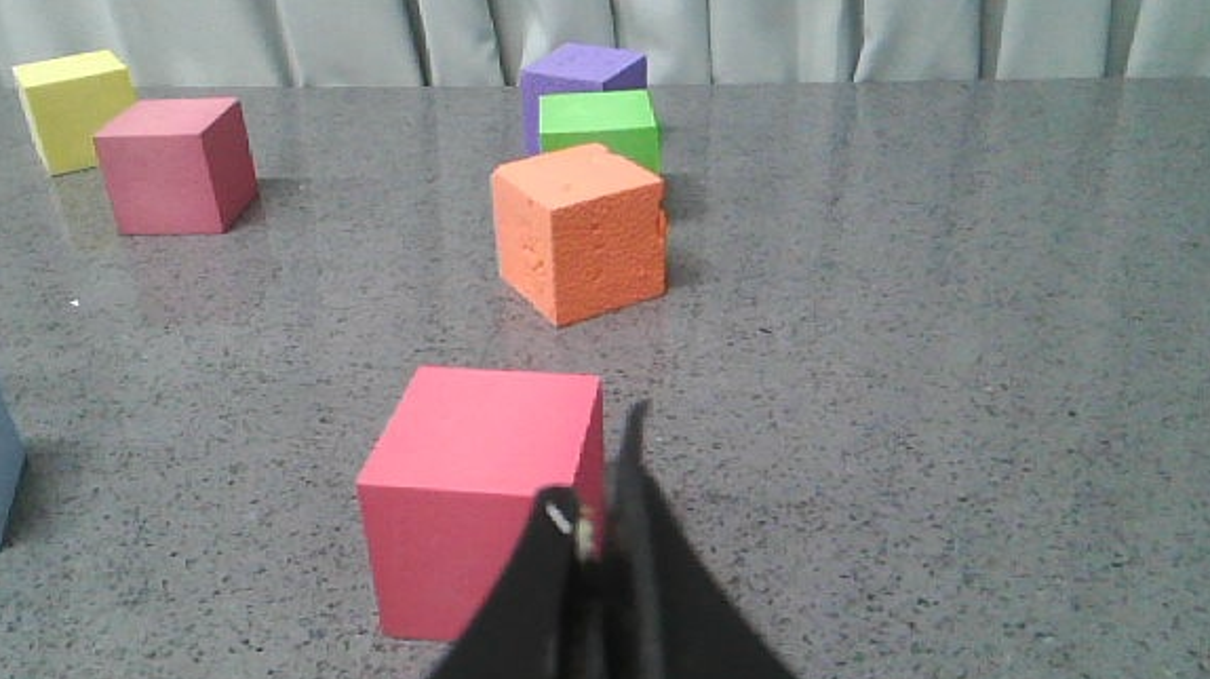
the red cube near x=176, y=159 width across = 8 cm
